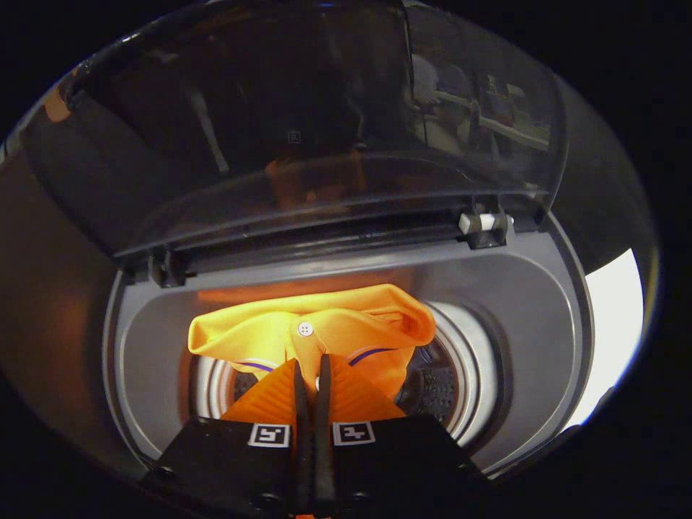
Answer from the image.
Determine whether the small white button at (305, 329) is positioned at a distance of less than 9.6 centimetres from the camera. No
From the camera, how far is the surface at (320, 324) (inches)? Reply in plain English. The z-distance from the camera to the surface at (320, 324) is 5.2 inches.
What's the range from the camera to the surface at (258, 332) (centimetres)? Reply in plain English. Seen from the camera, the surface at (258, 332) lies at a depth of 13.3 centimetres.
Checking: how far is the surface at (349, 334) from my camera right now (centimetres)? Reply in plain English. The surface at (349, 334) is at a depth of 13.4 centimetres.
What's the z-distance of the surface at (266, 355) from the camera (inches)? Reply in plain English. The distance between the lens and the surface at (266, 355) is 5.2 inches.
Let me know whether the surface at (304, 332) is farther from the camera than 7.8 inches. No
